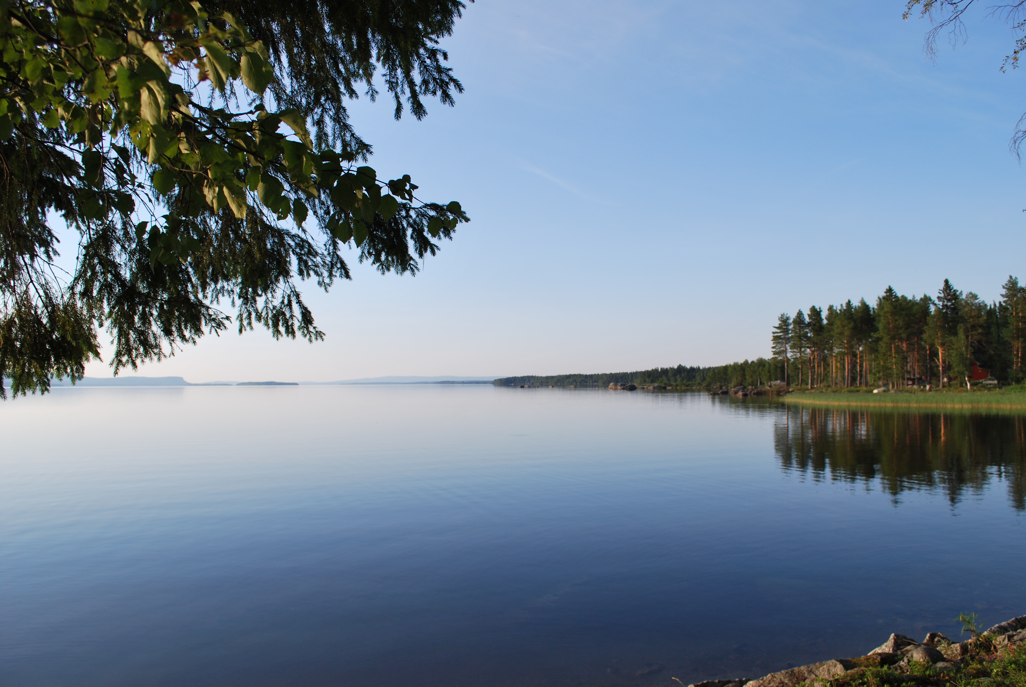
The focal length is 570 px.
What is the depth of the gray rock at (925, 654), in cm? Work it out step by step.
Edges: (906, 654), (944, 659)
True span: about 37.2 cm
Span in the image = sqrt((944 - 906)^2 + (659 - 654)^2) = 38 px
Depth = focal length * true span / span in the image = 570 * 37.2 / 38 = 558.0 cm
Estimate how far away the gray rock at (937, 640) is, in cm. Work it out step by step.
Edges: (925, 637), (952, 642)
True span: about 30.4 cm
Span in the image = sqrt((952 - 925)^2 + (642 - 637)^2) = 27 px
Depth = focal length * true span / span in the image = 570 * 30.4 / 27 = 641.8 cm
